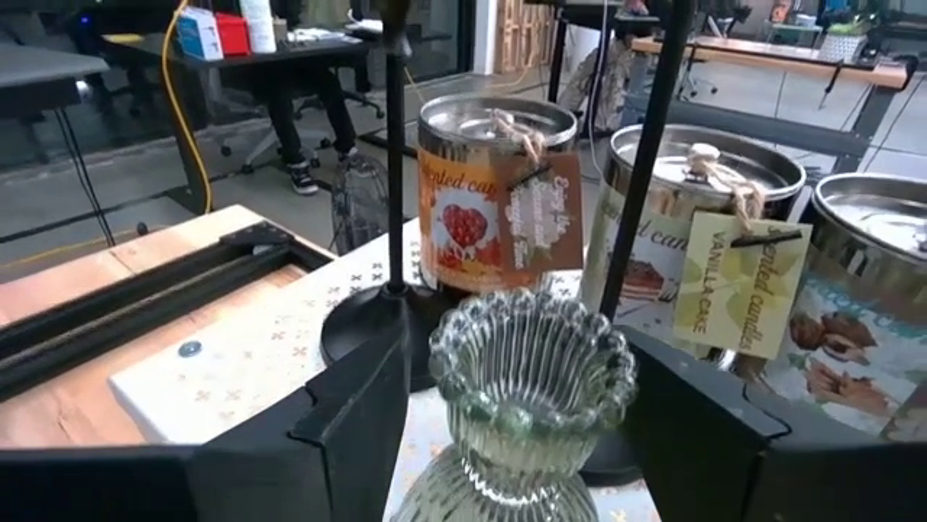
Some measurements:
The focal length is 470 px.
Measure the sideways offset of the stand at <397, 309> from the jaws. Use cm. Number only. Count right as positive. -4.4
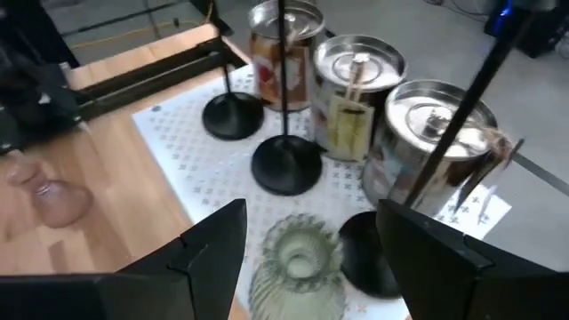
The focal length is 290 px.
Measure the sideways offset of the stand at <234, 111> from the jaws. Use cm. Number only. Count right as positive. -6.9
